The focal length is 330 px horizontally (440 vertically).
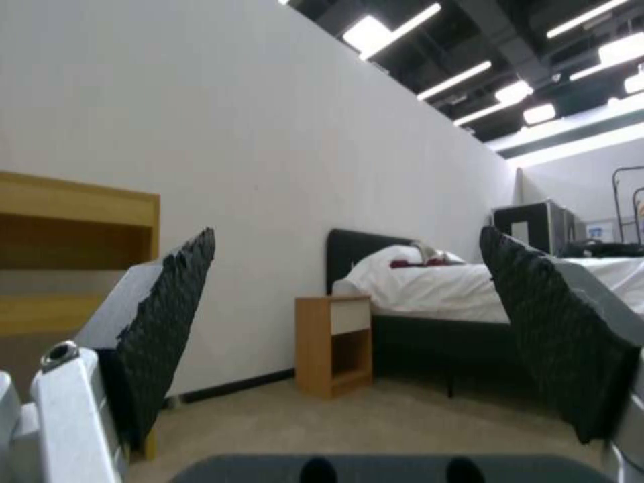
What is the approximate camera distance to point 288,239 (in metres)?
2.271

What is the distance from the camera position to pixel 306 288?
2358 mm

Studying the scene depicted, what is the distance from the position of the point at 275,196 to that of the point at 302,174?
0.276 meters

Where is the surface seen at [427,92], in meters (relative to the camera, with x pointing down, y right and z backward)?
(-1.963, 1.853, -5.728)

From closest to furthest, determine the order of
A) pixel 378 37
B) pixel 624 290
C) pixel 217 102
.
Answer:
pixel 624 290, pixel 217 102, pixel 378 37

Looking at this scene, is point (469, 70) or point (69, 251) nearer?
point (69, 251)

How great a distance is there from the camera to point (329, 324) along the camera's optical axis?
5.955 feet

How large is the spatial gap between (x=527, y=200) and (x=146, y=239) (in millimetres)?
5313

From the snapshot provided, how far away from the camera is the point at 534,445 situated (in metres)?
1.258

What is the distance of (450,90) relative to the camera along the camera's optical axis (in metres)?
5.745

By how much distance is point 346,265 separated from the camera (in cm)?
255.3

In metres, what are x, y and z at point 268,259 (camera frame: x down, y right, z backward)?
(0.092, -0.356, -2.162)

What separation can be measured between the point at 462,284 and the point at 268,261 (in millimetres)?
1185

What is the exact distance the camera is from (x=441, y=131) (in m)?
3.663

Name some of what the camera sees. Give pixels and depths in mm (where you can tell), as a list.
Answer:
- bed (456, 289): 1749 mm
- bedside table (333, 343)

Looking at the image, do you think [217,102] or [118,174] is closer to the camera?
[118,174]

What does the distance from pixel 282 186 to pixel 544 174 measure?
4.414 m

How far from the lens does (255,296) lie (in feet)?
6.853
